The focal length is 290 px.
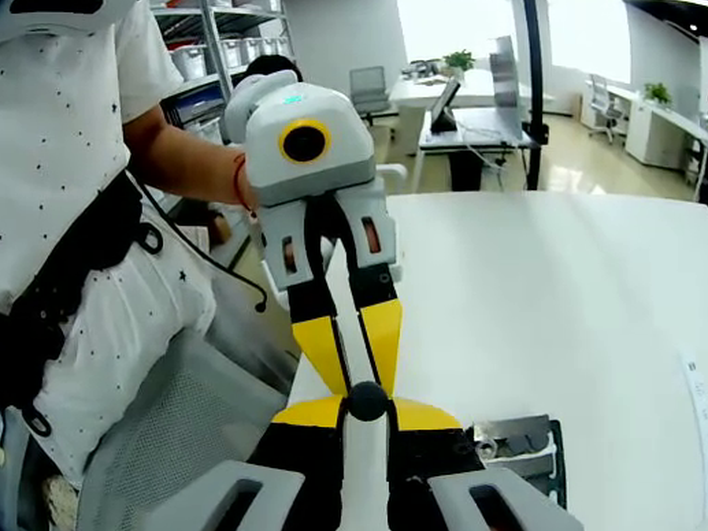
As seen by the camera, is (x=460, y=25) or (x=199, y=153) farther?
(x=460, y=25)

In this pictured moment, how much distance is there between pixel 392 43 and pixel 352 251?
13.947 ft

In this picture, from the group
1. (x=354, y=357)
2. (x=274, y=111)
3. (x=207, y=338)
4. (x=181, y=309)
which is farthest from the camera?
(x=354, y=357)

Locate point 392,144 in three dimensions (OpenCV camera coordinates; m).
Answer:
(0.423, -1.339, 3.003)

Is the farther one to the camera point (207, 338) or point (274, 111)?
point (207, 338)

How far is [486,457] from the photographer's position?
7.76 inches

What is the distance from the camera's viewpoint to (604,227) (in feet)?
1.409

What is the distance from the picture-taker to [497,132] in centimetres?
59.6

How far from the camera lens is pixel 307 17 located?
9.857 ft

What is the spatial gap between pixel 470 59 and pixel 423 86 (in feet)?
3.018

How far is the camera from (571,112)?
116.47 inches

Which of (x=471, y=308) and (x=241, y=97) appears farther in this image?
(x=471, y=308)

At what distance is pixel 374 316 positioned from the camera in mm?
142

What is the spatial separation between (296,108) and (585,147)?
3.649 m

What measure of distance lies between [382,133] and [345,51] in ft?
4.763

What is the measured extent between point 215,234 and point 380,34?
11.379 feet

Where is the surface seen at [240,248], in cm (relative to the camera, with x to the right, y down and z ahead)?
(-75.0, -11.0, 181.8)

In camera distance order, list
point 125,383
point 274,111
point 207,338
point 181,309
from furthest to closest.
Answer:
1. point 207,338
2. point 181,309
3. point 125,383
4. point 274,111

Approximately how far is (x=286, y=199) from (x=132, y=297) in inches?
6.34

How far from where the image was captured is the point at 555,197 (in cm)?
53.3

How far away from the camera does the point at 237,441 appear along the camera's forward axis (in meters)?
0.283

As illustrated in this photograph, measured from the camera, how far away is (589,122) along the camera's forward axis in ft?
8.523

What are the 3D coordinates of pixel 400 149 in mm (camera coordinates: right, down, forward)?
(482, -1200, 2826)
